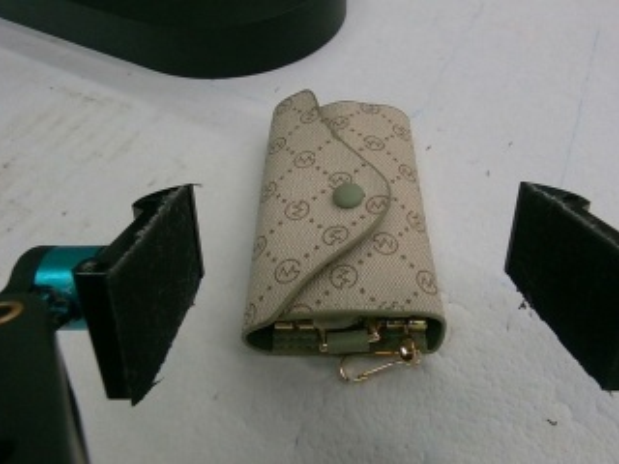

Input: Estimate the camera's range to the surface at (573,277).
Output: 8.5 cm
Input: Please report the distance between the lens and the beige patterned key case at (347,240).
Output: 12.8 cm
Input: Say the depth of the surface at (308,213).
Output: 13.8 cm
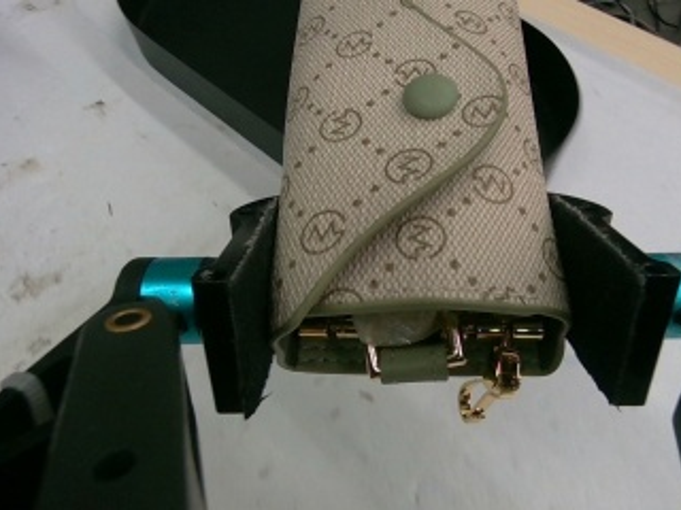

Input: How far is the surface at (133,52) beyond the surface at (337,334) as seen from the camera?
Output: 20.6 cm
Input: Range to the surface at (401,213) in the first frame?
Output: 14.4 cm
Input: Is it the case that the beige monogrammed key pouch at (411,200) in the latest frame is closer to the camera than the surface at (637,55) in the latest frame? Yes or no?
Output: yes
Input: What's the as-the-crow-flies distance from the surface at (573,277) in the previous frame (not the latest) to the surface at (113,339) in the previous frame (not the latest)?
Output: 8.7 cm
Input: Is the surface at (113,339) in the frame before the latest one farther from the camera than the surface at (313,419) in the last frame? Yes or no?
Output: no
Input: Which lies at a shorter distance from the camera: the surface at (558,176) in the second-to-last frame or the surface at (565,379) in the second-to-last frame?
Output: the surface at (565,379) in the second-to-last frame
